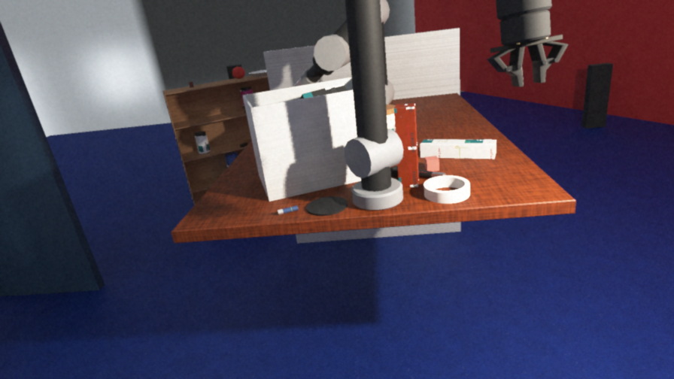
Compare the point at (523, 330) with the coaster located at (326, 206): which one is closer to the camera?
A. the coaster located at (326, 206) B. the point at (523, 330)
A
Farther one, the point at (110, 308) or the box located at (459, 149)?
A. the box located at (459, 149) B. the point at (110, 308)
B
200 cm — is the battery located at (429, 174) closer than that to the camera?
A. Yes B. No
A
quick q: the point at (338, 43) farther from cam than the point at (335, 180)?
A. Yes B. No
A
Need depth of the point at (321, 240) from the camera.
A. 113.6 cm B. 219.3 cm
B
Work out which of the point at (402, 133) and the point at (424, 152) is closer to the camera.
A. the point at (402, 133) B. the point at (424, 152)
A
